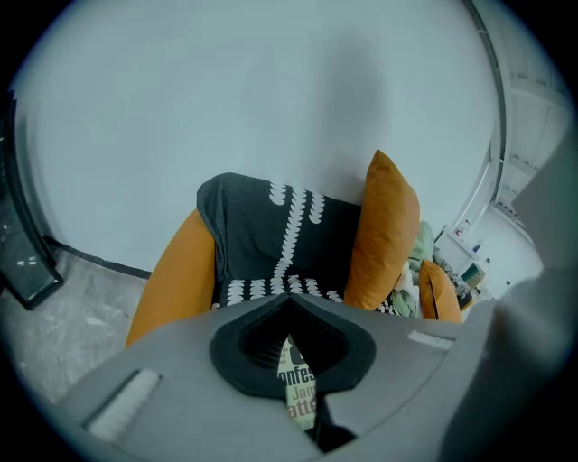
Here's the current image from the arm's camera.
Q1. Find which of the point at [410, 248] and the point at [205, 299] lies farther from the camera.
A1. the point at [410, 248]

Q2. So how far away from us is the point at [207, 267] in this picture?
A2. 25.7 centimeters

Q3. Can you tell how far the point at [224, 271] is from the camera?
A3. 34.9 centimeters

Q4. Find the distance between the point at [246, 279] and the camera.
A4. 39.9 centimeters

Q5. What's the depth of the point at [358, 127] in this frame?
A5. 32.0 centimeters

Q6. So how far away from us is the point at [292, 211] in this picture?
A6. 37.3 centimeters

